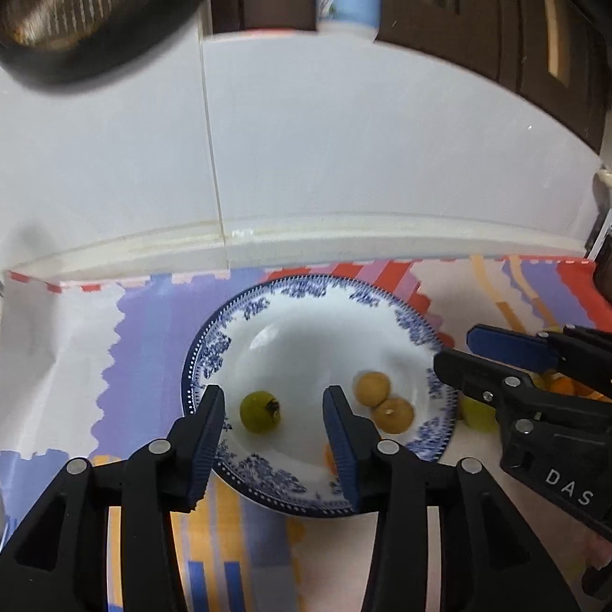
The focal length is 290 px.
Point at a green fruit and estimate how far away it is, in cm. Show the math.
Pixel: (261, 411)
Opposite edges: (239, 414), (279, 411)
Size in the image = √((279 - 239)² + (414 - 411)²) = 40 px
True size ≈ 2.7 cm
Depth = focal length × true size / size in the image = 290 × 2.7 / 40 = 19.6 cm
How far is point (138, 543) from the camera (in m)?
0.043
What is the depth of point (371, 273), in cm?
29.9
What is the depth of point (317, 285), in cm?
28.1
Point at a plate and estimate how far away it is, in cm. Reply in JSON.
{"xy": [371, 301], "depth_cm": 26.6}
